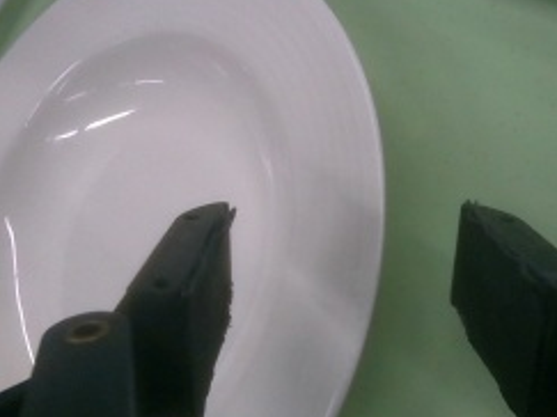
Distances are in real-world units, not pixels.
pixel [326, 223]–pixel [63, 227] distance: 13.1 cm.
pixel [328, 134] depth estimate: 13.6 cm.
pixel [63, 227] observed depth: 21.3 cm.
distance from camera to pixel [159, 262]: 7.8 cm.
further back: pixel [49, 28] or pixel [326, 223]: Pixel [49, 28].
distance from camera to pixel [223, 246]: 9.0 cm.
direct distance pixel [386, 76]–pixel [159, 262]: 11.3 cm.
